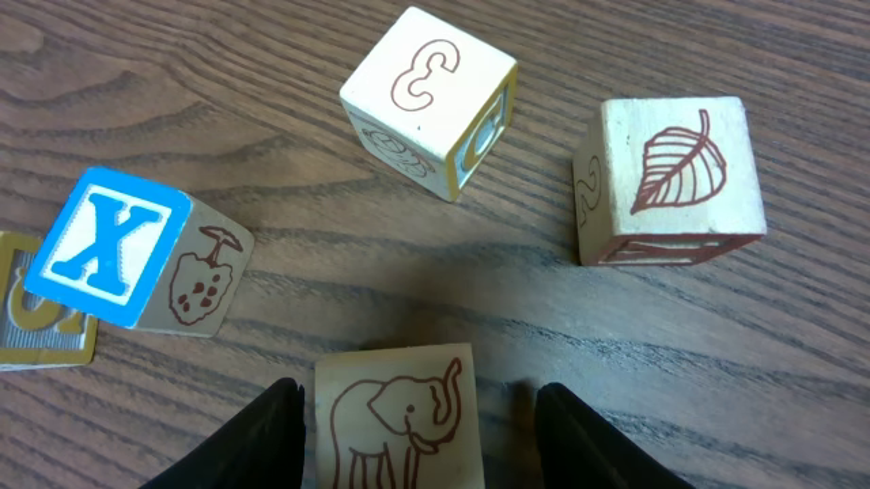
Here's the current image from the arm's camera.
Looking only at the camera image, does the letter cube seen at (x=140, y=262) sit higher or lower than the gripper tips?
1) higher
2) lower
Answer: 1) higher
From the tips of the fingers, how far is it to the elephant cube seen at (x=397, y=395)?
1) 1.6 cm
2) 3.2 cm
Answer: 1) 1.6 cm
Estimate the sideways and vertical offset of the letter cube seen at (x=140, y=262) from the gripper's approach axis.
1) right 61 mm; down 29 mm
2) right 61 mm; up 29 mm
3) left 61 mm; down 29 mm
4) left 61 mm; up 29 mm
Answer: 4) left 61 mm; up 29 mm
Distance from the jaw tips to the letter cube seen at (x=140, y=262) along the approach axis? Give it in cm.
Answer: 1.0 cm
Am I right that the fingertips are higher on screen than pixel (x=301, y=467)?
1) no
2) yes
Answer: 2) yes
